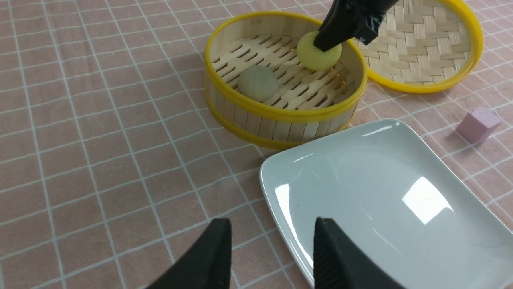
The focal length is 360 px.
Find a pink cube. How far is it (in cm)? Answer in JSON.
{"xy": [479, 123], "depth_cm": 48.9}
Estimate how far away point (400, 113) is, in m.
0.529
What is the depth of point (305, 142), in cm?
45.2
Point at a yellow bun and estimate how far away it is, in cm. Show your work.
Pixel: (318, 60)
Endpoints: (298, 42), (336, 62)
Apparent size = sqrt((336 - 298)**2 + (62 - 42)**2) = 43 px
True size ~ 5.9 cm
Distance from the camera = focal length * true size / apparent size = 360 * 5.9 / 43 = 49.4 cm
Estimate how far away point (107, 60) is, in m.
0.525
